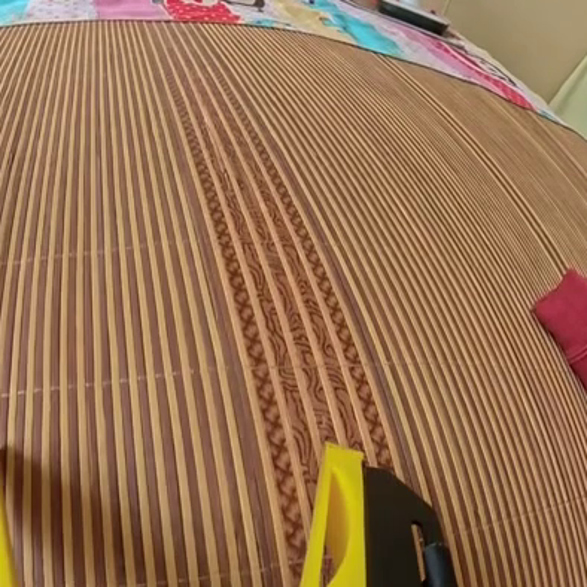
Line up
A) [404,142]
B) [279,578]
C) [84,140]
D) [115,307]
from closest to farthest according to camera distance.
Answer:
[279,578]
[115,307]
[84,140]
[404,142]

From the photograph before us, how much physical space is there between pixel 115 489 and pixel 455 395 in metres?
0.182

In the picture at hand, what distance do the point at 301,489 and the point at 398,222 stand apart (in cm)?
21.8

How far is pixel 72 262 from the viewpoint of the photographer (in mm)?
203

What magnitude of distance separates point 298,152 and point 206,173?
0.089m

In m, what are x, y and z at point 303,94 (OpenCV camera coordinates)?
(0.020, -0.207, 0.441)

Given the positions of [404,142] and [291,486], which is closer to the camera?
[291,486]

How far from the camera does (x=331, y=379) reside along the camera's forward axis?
7.97 inches

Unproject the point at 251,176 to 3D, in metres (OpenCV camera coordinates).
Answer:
(-0.026, -0.081, 0.299)

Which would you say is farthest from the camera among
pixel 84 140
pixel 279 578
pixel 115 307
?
pixel 84 140

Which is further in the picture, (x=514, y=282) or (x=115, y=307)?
(x=514, y=282)

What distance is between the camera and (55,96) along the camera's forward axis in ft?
1.077

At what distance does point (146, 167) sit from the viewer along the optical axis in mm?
276

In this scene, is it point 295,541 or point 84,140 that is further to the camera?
point 84,140

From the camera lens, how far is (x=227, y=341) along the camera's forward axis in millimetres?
196

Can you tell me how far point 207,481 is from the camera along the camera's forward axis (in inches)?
5.83

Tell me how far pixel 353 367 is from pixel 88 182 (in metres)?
0.196

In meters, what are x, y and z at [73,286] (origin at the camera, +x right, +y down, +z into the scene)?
(-0.105, -0.009, 0.192)

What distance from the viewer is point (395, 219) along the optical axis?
1.054ft

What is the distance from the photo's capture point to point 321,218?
28.9 centimetres

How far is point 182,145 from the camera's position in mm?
305

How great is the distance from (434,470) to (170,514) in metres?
0.128

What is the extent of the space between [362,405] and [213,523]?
9.2 cm
